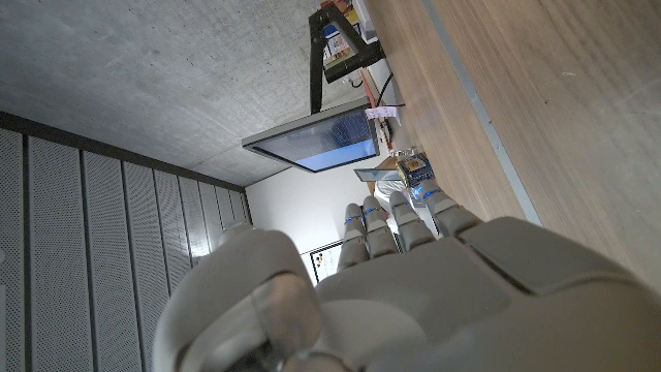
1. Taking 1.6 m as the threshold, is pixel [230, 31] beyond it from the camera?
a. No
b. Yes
a
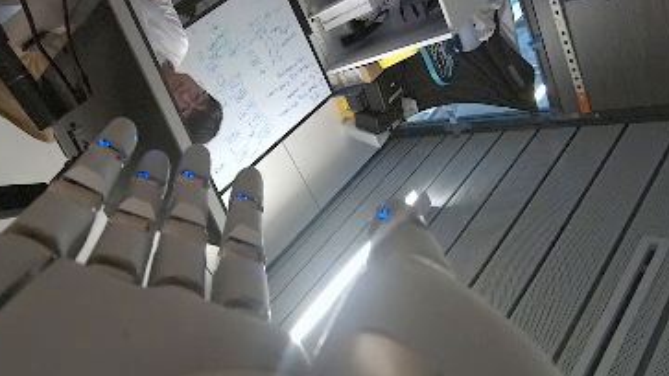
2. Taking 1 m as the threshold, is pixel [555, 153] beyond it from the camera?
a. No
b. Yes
b
